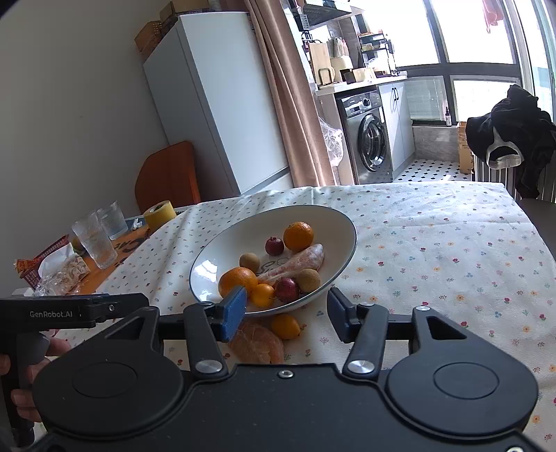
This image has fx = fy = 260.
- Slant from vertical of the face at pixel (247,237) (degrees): 51
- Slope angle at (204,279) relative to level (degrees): 43
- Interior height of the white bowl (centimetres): 3.4
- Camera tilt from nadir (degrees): 63
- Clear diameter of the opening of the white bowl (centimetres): 19.4
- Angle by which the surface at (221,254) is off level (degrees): 42
